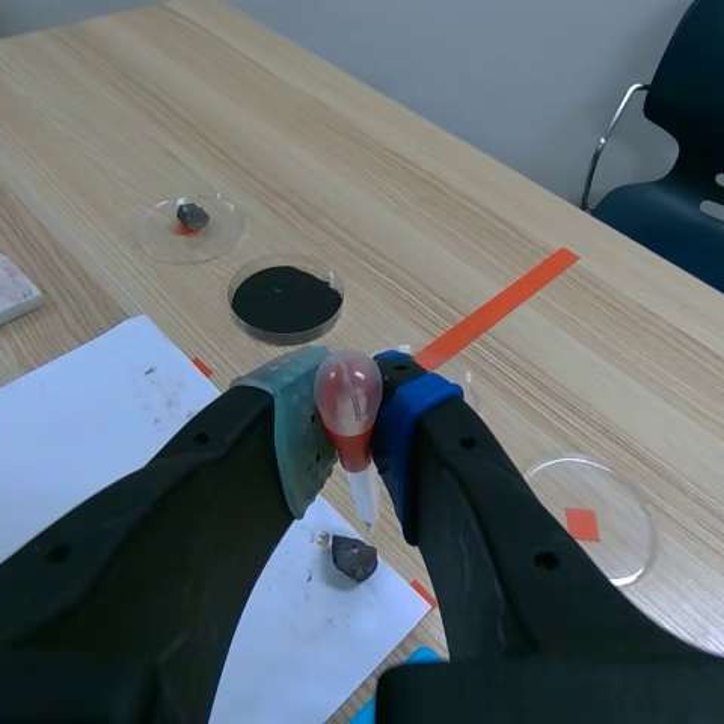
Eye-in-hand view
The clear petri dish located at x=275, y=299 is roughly 0.089 m across.
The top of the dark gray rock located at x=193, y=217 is 0.022 m above the work surface.
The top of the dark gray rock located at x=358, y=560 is 0.019 m above the work surface.
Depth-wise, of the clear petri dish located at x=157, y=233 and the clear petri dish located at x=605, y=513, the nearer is the clear petri dish located at x=605, y=513.
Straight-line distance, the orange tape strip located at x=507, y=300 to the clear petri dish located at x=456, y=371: 0.091 m.
